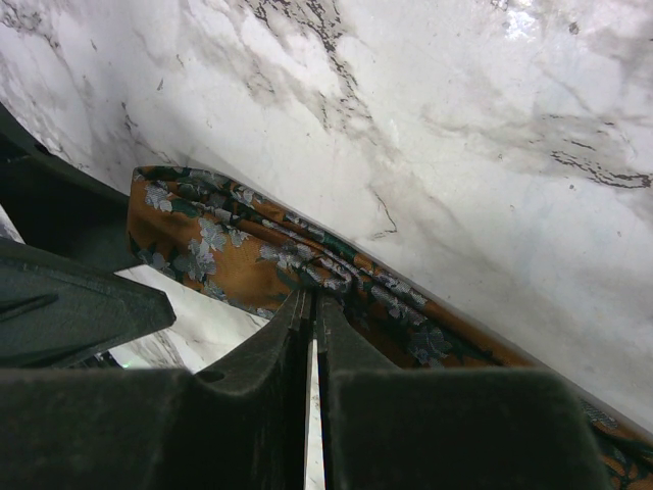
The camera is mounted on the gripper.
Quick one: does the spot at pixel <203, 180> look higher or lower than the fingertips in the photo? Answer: higher
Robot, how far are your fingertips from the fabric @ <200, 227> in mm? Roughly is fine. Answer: 51 mm
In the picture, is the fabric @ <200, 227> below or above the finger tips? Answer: above
